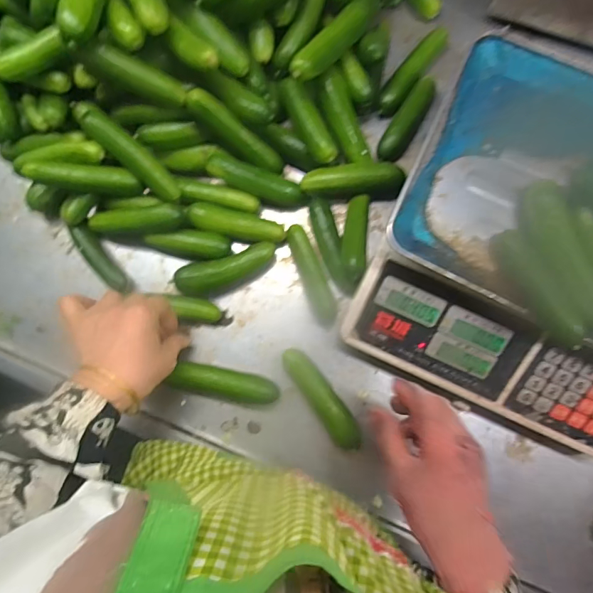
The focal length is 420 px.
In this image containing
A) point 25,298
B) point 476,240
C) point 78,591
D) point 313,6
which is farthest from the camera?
point 25,298

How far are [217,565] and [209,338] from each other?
316 mm

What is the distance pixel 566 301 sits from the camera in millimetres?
359

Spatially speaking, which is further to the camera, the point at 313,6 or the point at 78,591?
the point at 313,6

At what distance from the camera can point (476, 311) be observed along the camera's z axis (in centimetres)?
41.9

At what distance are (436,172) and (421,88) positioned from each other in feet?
0.54

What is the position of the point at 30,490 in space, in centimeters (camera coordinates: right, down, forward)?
(-19.6, 14.3, 31.2)

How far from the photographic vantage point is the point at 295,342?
1.611 feet

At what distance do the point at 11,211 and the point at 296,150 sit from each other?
0.36 meters

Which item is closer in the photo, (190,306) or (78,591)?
(78,591)

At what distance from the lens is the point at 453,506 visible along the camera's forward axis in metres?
0.32

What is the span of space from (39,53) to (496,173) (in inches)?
18.95

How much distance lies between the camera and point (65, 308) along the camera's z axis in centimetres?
40.6

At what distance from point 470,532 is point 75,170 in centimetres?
50.0

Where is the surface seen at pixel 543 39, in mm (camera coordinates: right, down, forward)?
(300, -312, 515)

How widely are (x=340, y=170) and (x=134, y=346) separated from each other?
28.6 cm

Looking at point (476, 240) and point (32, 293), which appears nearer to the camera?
point (476, 240)

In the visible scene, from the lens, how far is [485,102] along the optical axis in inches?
16.11

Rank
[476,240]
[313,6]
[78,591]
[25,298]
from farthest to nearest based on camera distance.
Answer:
[25,298]
[313,6]
[476,240]
[78,591]

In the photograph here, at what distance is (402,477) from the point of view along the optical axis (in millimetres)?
339

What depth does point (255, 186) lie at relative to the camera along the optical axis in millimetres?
477

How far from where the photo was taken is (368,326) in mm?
445

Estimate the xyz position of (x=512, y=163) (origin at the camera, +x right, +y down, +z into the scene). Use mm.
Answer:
(206, -127, 404)
